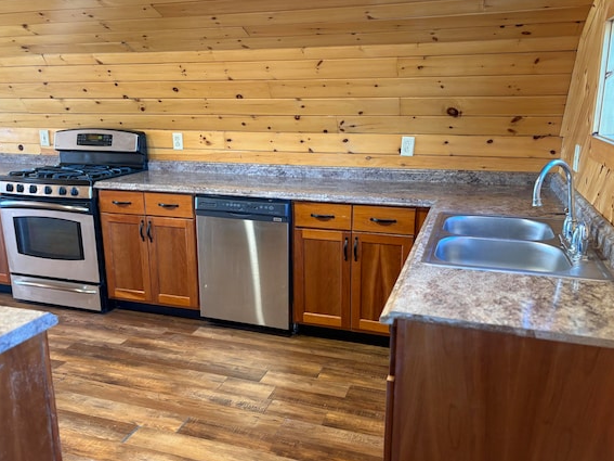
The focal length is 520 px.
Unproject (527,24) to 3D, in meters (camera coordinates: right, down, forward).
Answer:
(1.10, -1.03, 2.63)

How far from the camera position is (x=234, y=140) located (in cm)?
358

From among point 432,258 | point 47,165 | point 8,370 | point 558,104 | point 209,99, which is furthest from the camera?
point 47,165

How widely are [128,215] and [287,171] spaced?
1071mm

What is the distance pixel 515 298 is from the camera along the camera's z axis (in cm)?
143

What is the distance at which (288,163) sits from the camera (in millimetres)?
3500

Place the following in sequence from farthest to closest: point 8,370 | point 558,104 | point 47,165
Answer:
point 47,165, point 558,104, point 8,370

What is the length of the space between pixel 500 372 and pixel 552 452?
0.74 ft

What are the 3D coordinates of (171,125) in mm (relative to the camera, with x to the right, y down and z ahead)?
(-960, -745, 3680)

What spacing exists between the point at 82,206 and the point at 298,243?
144 centimetres

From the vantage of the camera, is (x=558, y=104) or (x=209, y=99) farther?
(x=209, y=99)

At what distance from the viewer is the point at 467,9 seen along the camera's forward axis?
2.57 m

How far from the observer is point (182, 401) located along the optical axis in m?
2.51

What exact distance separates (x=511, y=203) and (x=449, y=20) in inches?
38.6

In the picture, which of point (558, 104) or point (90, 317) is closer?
point (558, 104)

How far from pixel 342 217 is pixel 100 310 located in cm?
181

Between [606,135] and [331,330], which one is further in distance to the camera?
[331,330]

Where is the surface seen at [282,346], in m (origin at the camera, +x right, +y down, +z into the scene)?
(-0.15, 0.68, 3.08)

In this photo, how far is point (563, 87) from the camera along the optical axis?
2830 millimetres

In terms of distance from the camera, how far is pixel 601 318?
130 cm

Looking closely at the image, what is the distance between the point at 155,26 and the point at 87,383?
2029 millimetres

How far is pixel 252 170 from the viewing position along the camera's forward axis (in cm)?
357

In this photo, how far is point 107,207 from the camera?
3.35 meters
